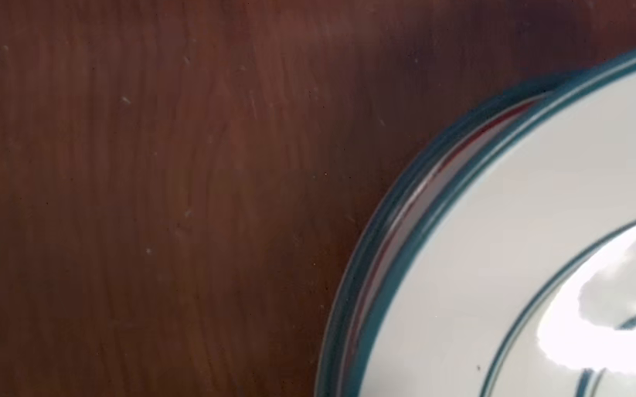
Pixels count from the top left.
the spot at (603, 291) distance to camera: 11.5 cm.
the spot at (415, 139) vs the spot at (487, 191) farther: The spot at (415, 139).
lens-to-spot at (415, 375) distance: 10.8 cm.
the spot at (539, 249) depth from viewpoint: 11.0 cm.
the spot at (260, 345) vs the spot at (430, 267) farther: The spot at (260, 345).
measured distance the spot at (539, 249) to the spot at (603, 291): 2.2 cm.
